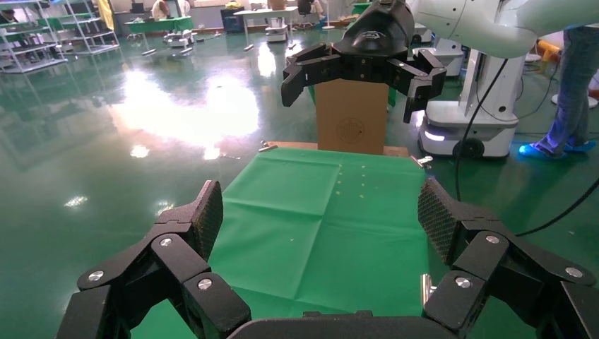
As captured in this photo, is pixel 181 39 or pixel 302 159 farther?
pixel 181 39

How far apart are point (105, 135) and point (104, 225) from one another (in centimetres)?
132.7

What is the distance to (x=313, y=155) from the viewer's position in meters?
1.102

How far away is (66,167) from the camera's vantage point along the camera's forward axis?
97.02 inches

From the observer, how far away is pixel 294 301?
62.7cm

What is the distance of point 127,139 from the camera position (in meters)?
2.837

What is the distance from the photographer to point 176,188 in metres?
2.231

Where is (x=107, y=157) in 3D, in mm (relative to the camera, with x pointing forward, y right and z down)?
(2596, -1643, -138)

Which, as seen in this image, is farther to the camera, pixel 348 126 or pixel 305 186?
pixel 348 126

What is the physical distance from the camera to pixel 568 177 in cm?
202.1

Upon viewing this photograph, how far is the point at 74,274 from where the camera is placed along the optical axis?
1624 millimetres

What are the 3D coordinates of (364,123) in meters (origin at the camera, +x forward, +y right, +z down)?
(1.761, 0.370, -0.287)

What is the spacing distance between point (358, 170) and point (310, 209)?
258mm

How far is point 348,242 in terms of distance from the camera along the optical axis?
759 mm

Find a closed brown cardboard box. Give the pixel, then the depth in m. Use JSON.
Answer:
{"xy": [350, 123], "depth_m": 1.778}

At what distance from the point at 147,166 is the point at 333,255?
2.198 metres

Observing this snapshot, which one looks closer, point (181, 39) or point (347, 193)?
point (347, 193)

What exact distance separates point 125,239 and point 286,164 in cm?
133.0
